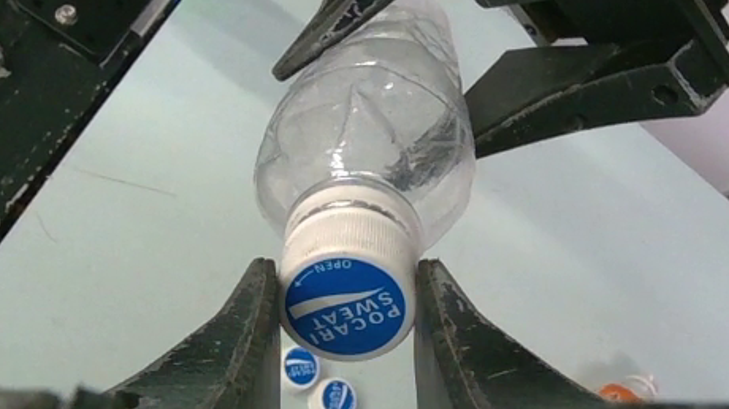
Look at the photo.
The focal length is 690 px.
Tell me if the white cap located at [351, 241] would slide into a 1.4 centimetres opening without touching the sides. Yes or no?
No
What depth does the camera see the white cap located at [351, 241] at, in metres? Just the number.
0.131
